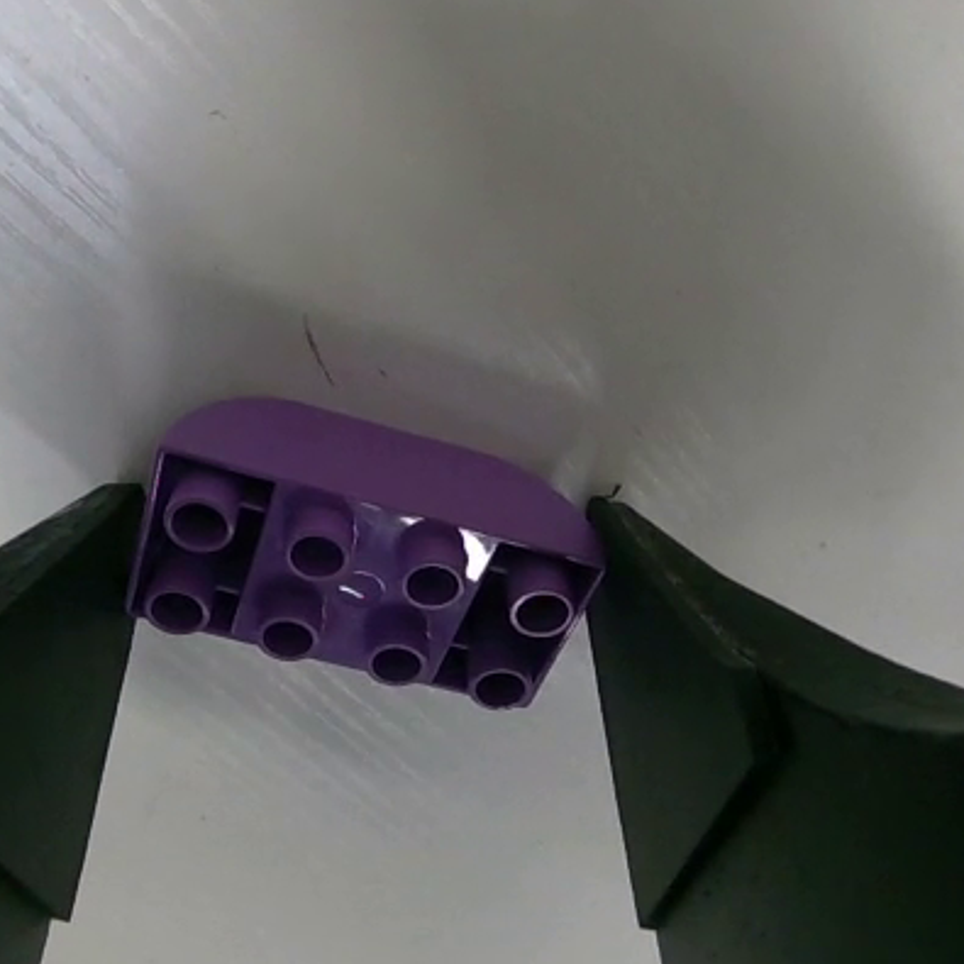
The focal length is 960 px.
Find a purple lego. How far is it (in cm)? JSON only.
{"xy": [396, 557], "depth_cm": 12.6}
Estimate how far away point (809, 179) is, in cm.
12.3
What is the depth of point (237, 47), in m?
0.12
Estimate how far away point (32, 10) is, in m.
0.11
